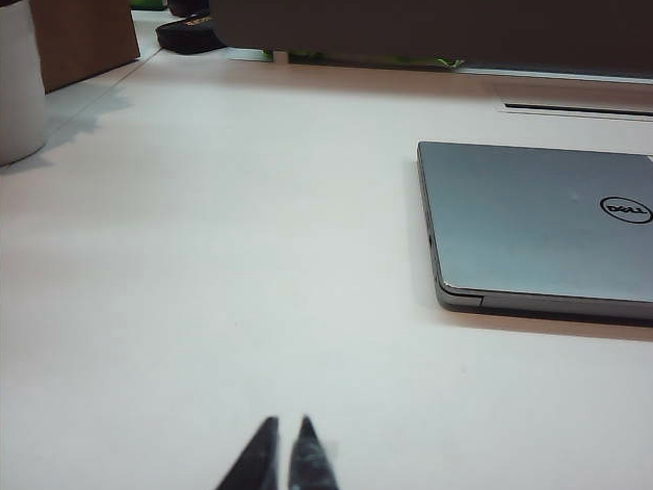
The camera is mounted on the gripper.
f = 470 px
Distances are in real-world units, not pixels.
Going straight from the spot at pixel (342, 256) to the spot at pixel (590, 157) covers 28.0 cm.
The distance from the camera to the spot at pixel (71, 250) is 36.0 cm.
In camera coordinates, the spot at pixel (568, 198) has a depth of 39.5 cm.
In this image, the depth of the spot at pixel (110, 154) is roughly 48.4 cm.
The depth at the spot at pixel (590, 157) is 45.8 cm.
